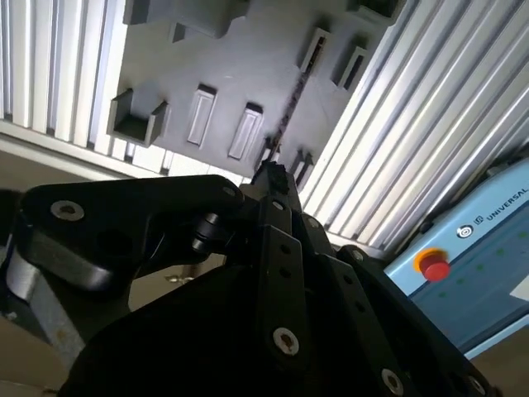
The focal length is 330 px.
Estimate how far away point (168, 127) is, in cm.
32.2
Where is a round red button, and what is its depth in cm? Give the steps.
Position in the image: (434, 266)
Endpoints: (427, 256), (442, 279)
Apparent size = sqrt((442 - 427)**2 + (279 - 256)**2) = 27 px
Real size ~ 3.0 cm
Depth = focal length * real size / apparent size = 330 * 3.0 / 27 = 36.7 cm
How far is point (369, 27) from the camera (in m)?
0.277
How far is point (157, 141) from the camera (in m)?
0.330
